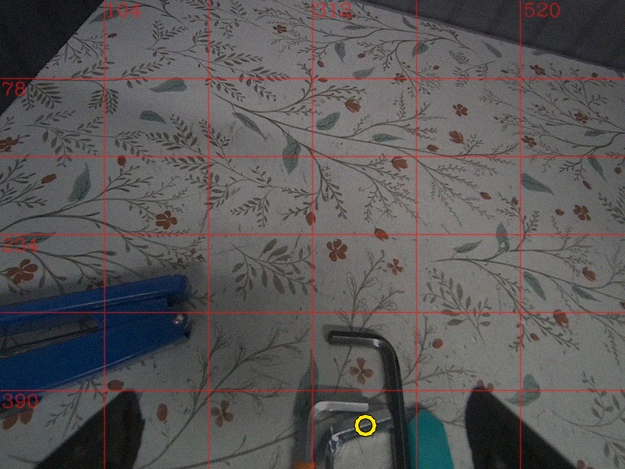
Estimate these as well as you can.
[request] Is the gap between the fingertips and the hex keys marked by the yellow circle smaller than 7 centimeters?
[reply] no
